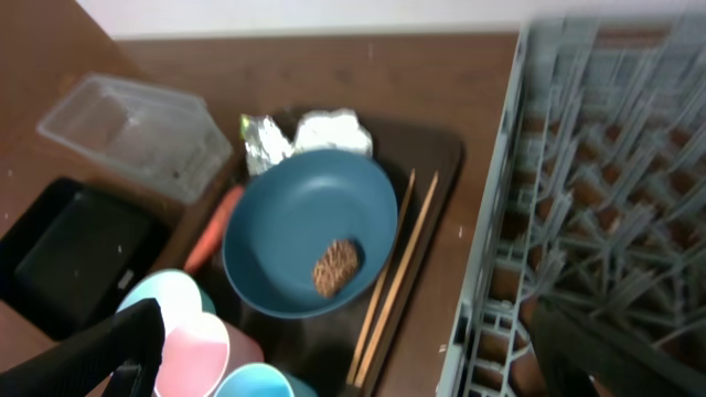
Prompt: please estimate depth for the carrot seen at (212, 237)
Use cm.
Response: About 45.7 centimeters

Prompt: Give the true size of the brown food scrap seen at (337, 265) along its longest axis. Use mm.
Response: About 59 millimeters

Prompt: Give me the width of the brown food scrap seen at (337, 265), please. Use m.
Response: About 0.037 meters

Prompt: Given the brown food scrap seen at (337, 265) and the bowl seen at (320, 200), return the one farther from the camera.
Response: The bowl

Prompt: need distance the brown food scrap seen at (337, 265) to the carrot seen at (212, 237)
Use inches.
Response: About 7.1 inches

